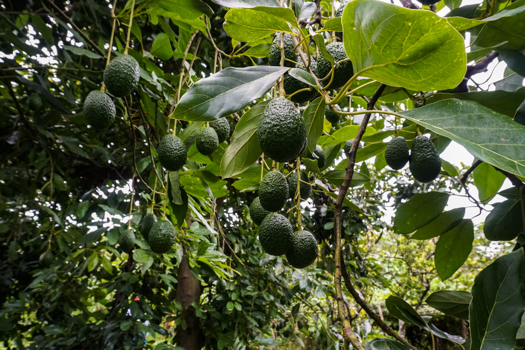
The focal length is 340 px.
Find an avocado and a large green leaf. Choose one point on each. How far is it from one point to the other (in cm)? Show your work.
Avocado: pixel (281, 131), depth ≈ 48.5 cm
Large green leaf: pixel (226, 93), depth ≈ 48.3 cm
Offset across the image ≈ 9.5 cm
Depth offset = 48.5 − 48.3 = 0.2 cm
Straight-line distance = √(offset across the image² + depth offset²) = √(9.5² + 0.2²) = 9.5 cm
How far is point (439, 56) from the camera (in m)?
0.390
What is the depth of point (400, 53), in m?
0.404
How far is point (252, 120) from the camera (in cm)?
59.2
